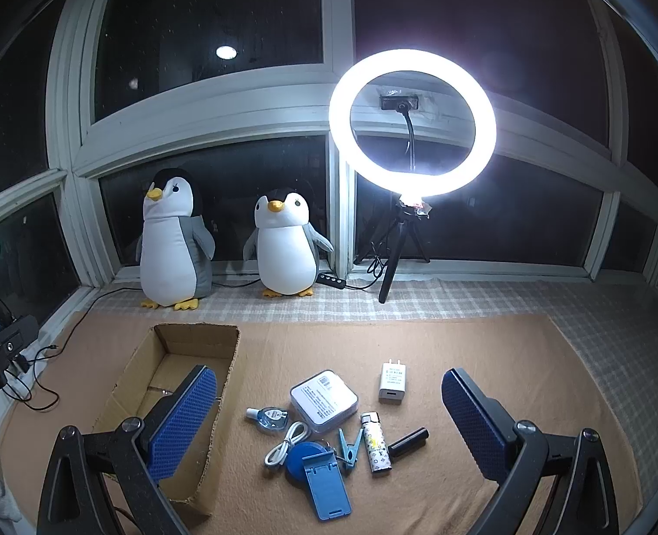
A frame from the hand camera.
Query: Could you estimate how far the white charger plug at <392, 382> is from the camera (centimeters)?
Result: 32.9
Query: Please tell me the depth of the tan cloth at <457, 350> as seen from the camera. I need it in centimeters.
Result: 40.1
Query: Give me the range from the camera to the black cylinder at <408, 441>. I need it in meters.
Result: 0.256
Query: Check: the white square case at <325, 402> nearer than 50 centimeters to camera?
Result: Yes
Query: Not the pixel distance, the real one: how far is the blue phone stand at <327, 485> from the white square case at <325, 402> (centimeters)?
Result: 10.8
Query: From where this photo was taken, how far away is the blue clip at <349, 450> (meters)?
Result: 0.254
